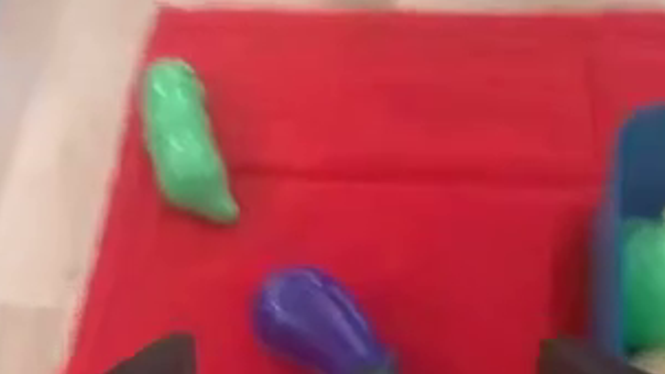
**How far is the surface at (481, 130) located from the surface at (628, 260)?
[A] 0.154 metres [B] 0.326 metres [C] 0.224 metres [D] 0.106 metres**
[D] 0.106 metres

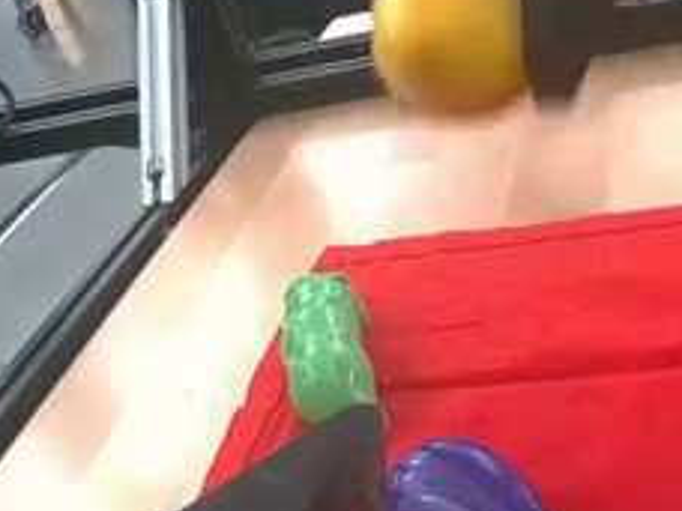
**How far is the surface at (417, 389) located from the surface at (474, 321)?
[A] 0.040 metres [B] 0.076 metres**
[A] 0.040 metres

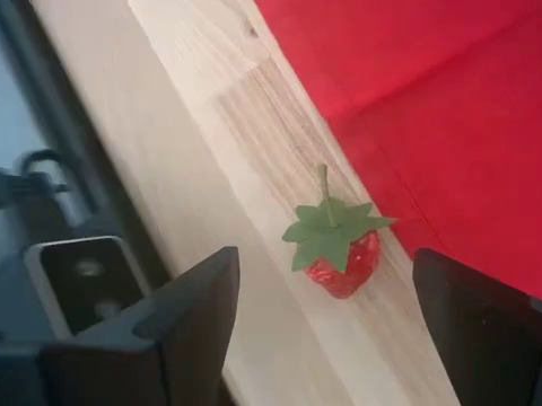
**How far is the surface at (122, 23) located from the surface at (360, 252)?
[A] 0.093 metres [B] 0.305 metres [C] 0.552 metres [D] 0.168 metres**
[D] 0.168 metres

